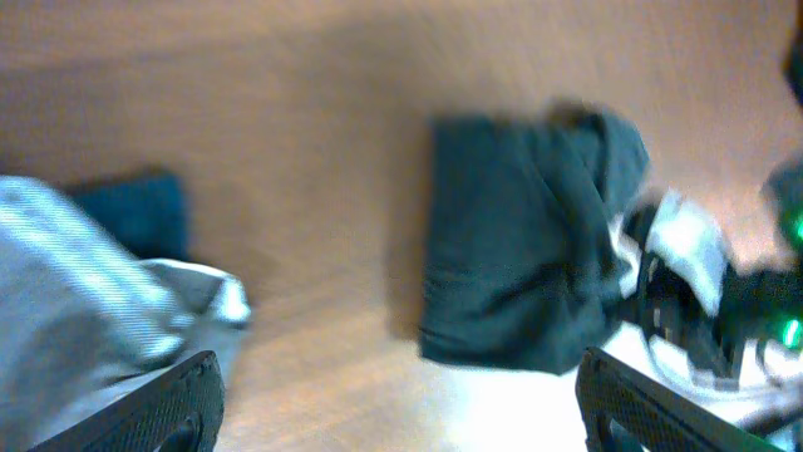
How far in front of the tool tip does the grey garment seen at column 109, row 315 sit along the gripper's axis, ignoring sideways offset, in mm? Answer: about 152 millimeters
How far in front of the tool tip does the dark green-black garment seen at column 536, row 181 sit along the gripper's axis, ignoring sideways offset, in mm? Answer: about 321 millimeters
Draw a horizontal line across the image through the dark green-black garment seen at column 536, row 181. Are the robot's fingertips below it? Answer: yes
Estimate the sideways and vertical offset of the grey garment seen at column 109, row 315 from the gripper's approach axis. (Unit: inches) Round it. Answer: left: 8 inches, down: 4 inches
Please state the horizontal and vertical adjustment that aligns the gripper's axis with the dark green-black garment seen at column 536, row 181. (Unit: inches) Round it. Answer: right: 5 inches, down: 3 inches
